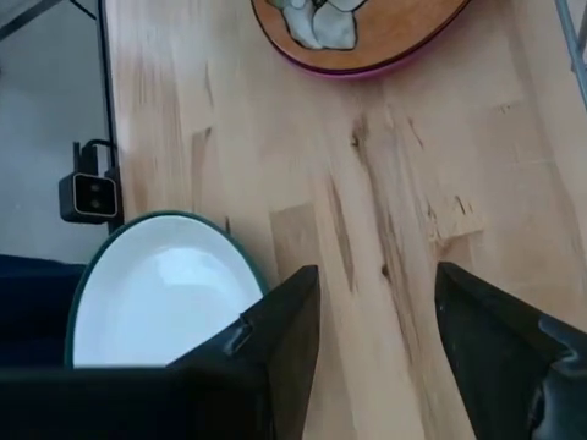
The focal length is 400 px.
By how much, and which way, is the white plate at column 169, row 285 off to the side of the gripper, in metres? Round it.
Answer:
0.18 left
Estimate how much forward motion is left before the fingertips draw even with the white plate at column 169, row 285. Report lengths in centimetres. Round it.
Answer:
24
